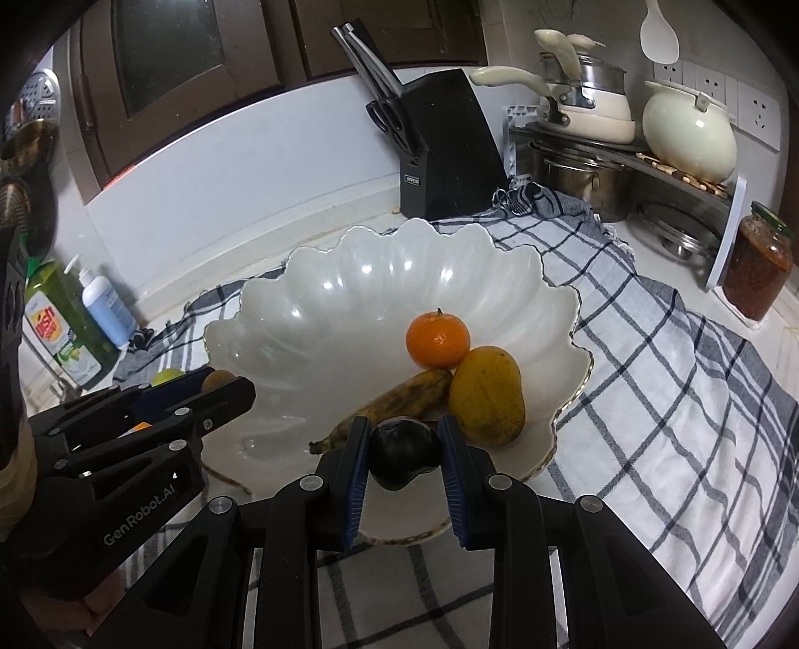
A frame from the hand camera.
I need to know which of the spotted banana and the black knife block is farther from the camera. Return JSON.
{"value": "black knife block"}
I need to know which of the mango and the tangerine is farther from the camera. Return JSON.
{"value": "tangerine"}
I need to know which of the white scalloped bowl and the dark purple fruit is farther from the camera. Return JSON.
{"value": "white scalloped bowl"}
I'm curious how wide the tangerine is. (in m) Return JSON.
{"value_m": 0.047}
